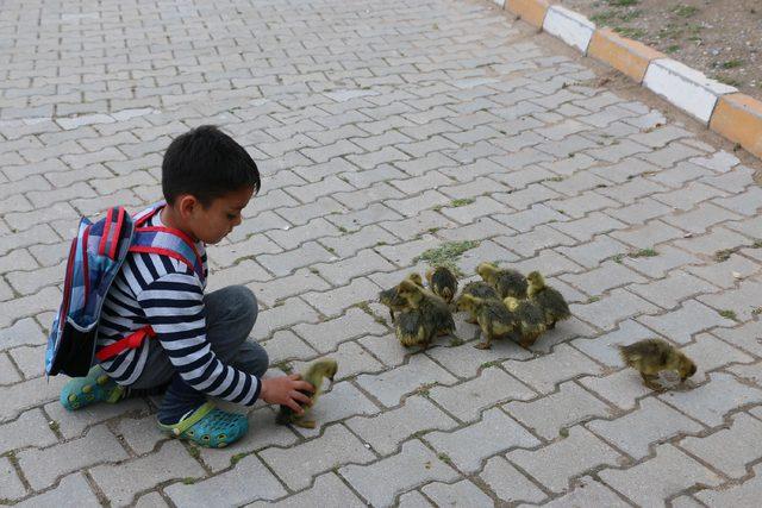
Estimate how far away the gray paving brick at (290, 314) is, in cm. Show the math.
Edges: (254, 334), (317, 313)
True span ≈ 34.6 cm
Apparent span = sqrt((317 - 254)^2 + (334 - 313)^2) = 66 px
Focal length ≈ 890 px
Distance from the camera = focal length * true span / apparent span = 890 * 34.6 / 66 = 466.6 cm
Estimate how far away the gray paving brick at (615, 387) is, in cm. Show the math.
Edges: (584, 376), (632, 408)
True span ≈ 26.4 cm
Apparent span = sqrt((632 - 584)^2 + (408 - 376)^2) = 58 px
Distance from the camera = focal length * true span / apparent span = 890 * 26.4 / 58 = 405.1 cm
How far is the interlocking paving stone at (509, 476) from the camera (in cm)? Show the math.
Edges: (488, 459), (539, 502)
True span ≈ 25.8 cm
Apparent span = sqrt((539 - 488)^2 + (502 - 459)^2) = 67 px
Distance from the camera = focal length * true span / apparent span = 890 * 25.8 / 67 = 342.7 cm
